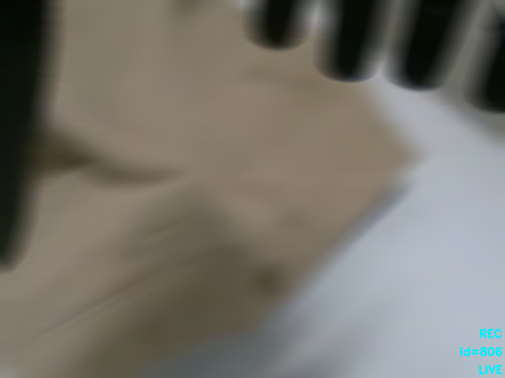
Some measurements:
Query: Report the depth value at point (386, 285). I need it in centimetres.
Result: Point (386, 285) sits about 34.4 centimetres away.
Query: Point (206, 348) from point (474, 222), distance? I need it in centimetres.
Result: 30.1 centimetres
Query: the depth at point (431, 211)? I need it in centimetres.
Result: Somewhere near 44.9 centimetres.
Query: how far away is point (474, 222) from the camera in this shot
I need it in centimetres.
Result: 46.5 centimetres, roughly.
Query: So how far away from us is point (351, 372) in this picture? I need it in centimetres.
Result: Maybe 28.0 centimetres.
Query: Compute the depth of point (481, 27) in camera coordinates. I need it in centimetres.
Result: Roughly 65.5 centimetres from the viewpoint.
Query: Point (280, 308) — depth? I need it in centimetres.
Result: It's roughly 29.7 centimetres from the lens.
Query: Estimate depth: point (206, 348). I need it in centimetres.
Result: Maybe 26.2 centimetres.
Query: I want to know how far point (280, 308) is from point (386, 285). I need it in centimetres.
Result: 8.5 centimetres
